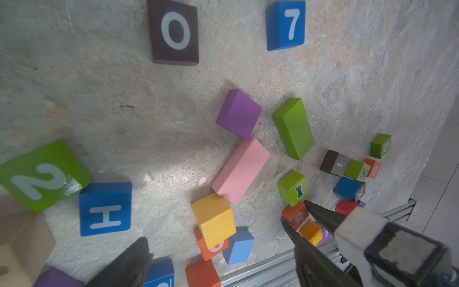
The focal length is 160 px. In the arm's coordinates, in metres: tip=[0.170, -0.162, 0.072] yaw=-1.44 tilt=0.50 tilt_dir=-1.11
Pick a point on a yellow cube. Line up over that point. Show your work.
Yellow cube: pixel (212, 210)
Where the gripper would land: (192, 190)
Offset right in the image ~ 0.012 m
Offset up in the image ~ -0.011 m
Image right, in the arm's axes = (cos(yaw), sin(yaw)) = (cos(-1.44), sin(-1.44)) = (0.130, -0.991)
Image up, in the arm's axes = (-sin(yaw), cos(yaw)) = (0.991, 0.130)
Move = offset right * image right + offset up * image up = 0.012 * (0.130, -0.991) + (-0.011) * (0.991, 0.130) = (-0.009, -0.013) m
New position = tip + move = (0.170, -0.162) + (-0.009, -0.013) = (0.161, -0.175) m
Distance to move = sqrt((-0.009)**2 + (-0.013)**2) = 0.016 m
Lined up before the move (within 0.02 m)? 0.016 < 0.02, so yes
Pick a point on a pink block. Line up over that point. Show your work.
Pink block: pixel (241, 169)
Where the gripper would land: (192, 190)
Offset right in the image ~ 0.043 m
Offset up in the image ~ 0.015 m
Image right, in the arm's axes = (cos(yaw), sin(yaw)) = (cos(-1.44), sin(-1.44)) = (0.130, -0.991)
Image up, in the arm's axes = (-sin(yaw), cos(yaw)) = (0.991, 0.130)
Move = offset right * image right + offset up * image up = 0.043 * (0.130, -0.991) + 0.015 * (0.991, 0.130) = (0.020, -0.041) m
New position = tip + move = (0.170, -0.162) + (0.020, -0.041) = (0.190, -0.203) m
Distance to move = sqrt(0.020**2 + (-0.041)**2) = 0.046 m
Lined up before the move (within 0.02 m)? 0.046 >= 0.02, so no
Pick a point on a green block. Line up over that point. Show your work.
Green block: pixel (289, 117)
Where the gripper would land: (192, 190)
Offset right in the image ~ 0.095 m
Offset up in the image ~ 0.058 m
Image right, in the arm's axes = (cos(yaw), sin(yaw)) = (cos(-1.44), sin(-1.44)) = (0.130, -0.991)
Image up, in the arm's axes = (-sin(yaw), cos(yaw)) = (0.991, 0.130)
Move = offset right * image right + offset up * image up = 0.095 * (0.130, -0.991) + 0.058 * (0.991, 0.130) = (0.070, -0.087) m
New position = tip + move = (0.170, -0.162) + (0.070, -0.087) = (0.240, -0.249) m
Distance to move = sqrt(0.070**2 + (-0.087)**2) = 0.112 m
Lined up before the move (within 0.02 m)? 0.112 >= 0.02, so no
